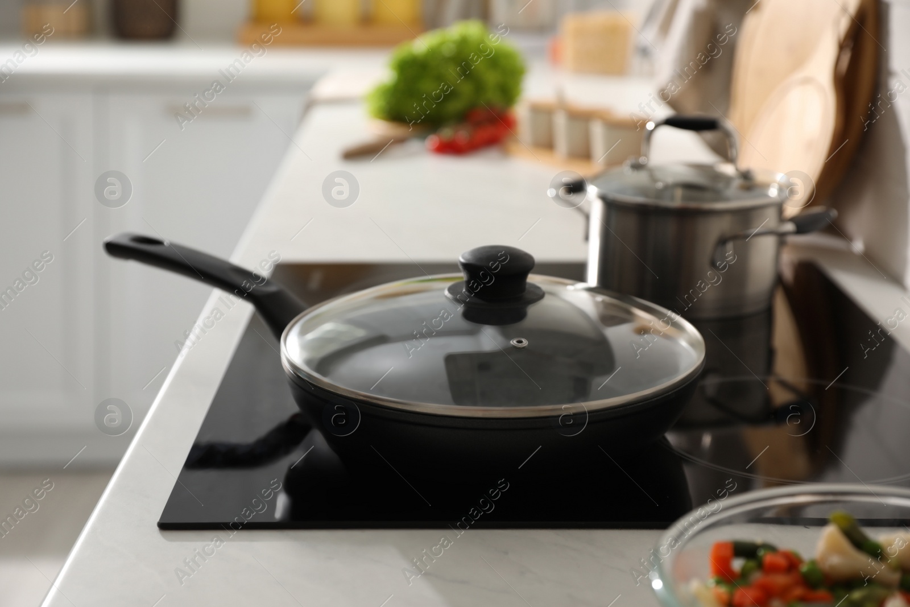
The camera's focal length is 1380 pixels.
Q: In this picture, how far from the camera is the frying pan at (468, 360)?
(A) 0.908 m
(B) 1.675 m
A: A
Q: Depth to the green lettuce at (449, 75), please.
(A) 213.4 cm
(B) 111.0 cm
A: A
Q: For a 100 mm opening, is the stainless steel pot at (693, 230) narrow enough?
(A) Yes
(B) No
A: B
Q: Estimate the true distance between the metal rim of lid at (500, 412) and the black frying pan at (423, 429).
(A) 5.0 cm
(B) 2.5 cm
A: A
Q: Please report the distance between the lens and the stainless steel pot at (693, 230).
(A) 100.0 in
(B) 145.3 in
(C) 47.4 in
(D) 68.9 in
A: C
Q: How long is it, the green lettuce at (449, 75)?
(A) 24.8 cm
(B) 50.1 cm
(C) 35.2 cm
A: A
